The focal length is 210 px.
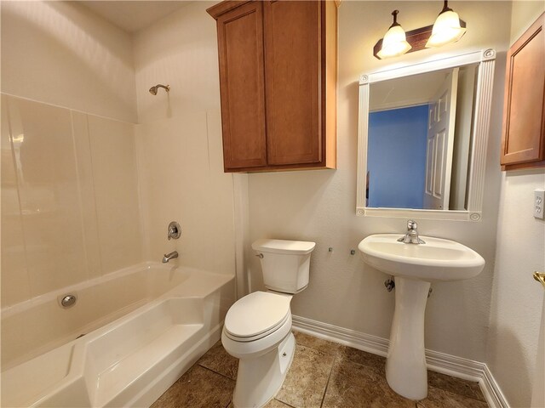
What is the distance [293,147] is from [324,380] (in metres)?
1.36

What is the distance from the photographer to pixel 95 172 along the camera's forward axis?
68.4 inches

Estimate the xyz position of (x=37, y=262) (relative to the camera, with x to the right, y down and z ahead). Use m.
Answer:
(-1.59, 0.39, 1.44)

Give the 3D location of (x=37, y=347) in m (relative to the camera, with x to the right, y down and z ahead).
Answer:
(-1.52, 0.92, 1.37)

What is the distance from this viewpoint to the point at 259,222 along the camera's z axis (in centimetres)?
171

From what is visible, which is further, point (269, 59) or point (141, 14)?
point (141, 14)

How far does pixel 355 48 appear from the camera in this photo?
1.31 metres

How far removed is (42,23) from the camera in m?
1.48

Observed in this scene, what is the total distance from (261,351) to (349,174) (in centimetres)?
112

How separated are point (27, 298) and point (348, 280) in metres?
2.13

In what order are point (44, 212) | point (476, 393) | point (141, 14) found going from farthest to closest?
point (141, 14), point (44, 212), point (476, 393)

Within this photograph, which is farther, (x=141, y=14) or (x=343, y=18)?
(x=141, y=14)

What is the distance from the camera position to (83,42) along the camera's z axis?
169 centimetres

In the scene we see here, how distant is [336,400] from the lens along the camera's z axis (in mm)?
1105

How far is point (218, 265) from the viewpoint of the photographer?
181cm

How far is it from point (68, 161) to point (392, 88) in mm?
2272

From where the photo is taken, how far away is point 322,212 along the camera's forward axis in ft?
4.88

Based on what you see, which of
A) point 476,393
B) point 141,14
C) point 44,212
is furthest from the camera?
point 141,14

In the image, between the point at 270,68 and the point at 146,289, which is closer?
the point at 270,68

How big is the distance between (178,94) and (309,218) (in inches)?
60.6

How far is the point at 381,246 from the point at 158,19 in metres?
2.57

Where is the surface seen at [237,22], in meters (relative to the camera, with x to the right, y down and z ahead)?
(-0.22, -1.12, 1.31)

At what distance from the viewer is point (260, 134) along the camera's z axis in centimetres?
131
